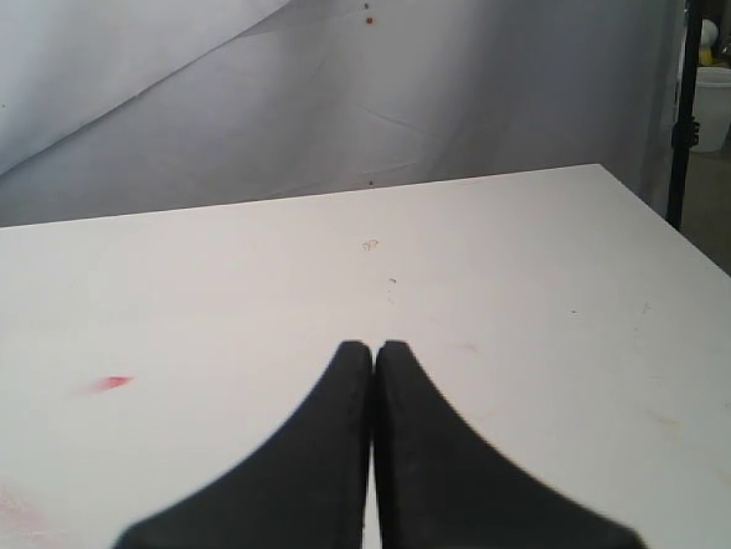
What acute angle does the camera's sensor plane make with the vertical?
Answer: 32 degrees
